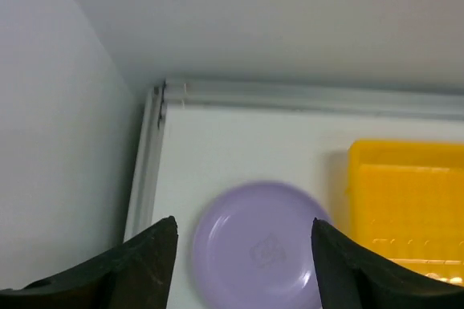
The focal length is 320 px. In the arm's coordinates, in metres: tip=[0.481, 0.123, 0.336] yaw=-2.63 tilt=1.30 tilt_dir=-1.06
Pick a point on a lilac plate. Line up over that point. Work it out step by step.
Lilac plate: at (254, 272)
Spot straight below the gripper: (256, 294)
Gap right in the picture ≈ -0.004 m
Gap up in the picture ≈ 0.028 m
Picture right, in the arm's axes = (cos(yaw), sin(yaw)) = (cos(-2.63), sin(-2.63)) = (-0.872, -0.490)
Picture up, in the arm's axes = (-sin(yaw), cos(yaw)) = (0.490, -0.872)
Move = gap right · picture right + gap up · picture up = -0.004 · (-0.872, -0.490) + 0.028 · (0.490, -0.872) = (0.017, -0.022) m
Goal = tip + move = (0.481, 0.123) + (0.017, -0.022) = (0.498, 0.101) m
Distance to move = √(0.017² + (-0.022)²) = 0.028 m
Lined up already (within 0.02 m)? 0.028 ≥ 0.02, so no
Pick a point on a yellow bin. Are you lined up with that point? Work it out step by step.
Yellow bin: at (432, 204)
Spot straight below the gripper: (256, 294)
Gap right in the picture ≈ 0.264 m
Gap up in the picture ≈ 0.125 m
Picture right, in the arm's axes = (cos(yaw), sin(yaw)) = (cos(-2.63), sin(-2.63)) = (-0.872, -0.490)
Picture up, in the arm's axes = (-sin(yaw), cos(yaw)) = (0.490, -0.872)
Move = gap right · picture right + gap up · picture up = 0.264 · (-0.872, -0.490) + 0.125 · (0.490, -0.872) = (-0.169, -0.238) m
Goal = tip + move = (0.481, 0.123) + (-0.169, -0.238) = (0.312, -0.115) m
Distance to move = √((-0.169)² + (-0.238)²) = 0.292 m
Lined up (within 0.02 m)? 0.292 ≥ 0.02, so no
